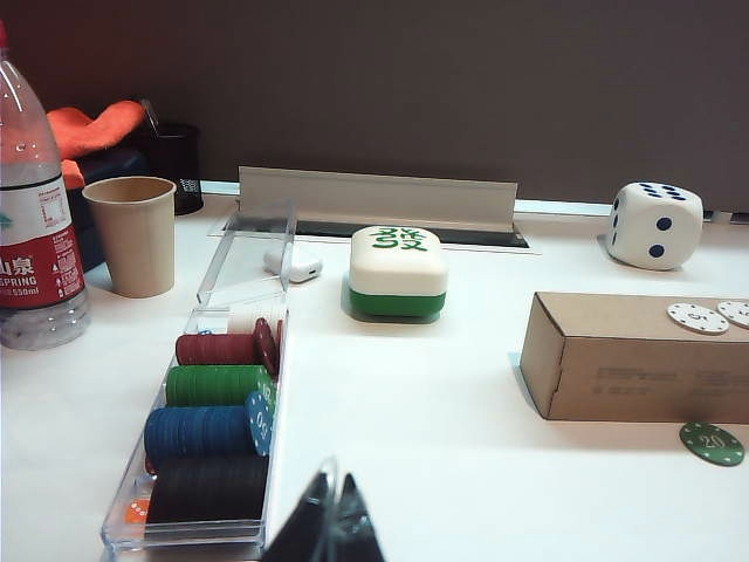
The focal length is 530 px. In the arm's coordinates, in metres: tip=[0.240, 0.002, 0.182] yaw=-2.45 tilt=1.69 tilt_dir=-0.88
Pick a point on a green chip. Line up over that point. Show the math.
Green chip: at (706, 439)
Spot straight below the gripper: below the picture
Offset right in the picture ≈ 0.227 m
Offset up in the picture ≈ 0.217 m
Picture right, in the arm's axes = (cos(yaw), sin(yaw)) = (cos(-2.45), sin(-2.45)) = (-0.770, -0.638)
Picture up, in the arm's axes = (-sin(yaw), cos(yaw)) = (0.638, -0.770)
Move = offset right × picture right + offset up × picture up = 0.227 × (-0.770, -0.638) + 0.217 × (0.638, -0.770) = (-0.036, -0.312) m
New position = tip + move = (0.240, 0.002) + (-0.036, -0.312) = (0.204, -0.310) m
Length of the move = √((-0.036)² + (-0.312)²) = 0.314 m
Lined up before the move (within 0.02 m)? 0.314 ≥ 0.02, so no
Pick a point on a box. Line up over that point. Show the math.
Box: at (606, 357)
Spot straight below the gripper: below the picture
Offset right in the picture ≈ 0.155 m
Offset up in the picture ≈ 0.229 m
Picture right, in the arm's axes = (cos(yaw), sin(yaw)) = (cos(-2.45), sin(-2.45)) = (-0.770, -0.638)
Picture up, in the arm's axes = (-sin(yaw), cos(yaw)) = (0.638, -0.770)
Move = offset right × picture right + offset up × picture up = 0.155 × (-0.770, -0.638) + 0.229 × (0.638, -0.770) = (0.027, -0.275) m
New position = tip + move = (0.240, 0.002) + (0.027, -0.275) = (0.267, -0.273) m
Length of the move = √(0.027² + (-0.275)²) = 0.276 m
Lined up before the move (within 0.02 m)? 0.276 ≥ 0.02, so no
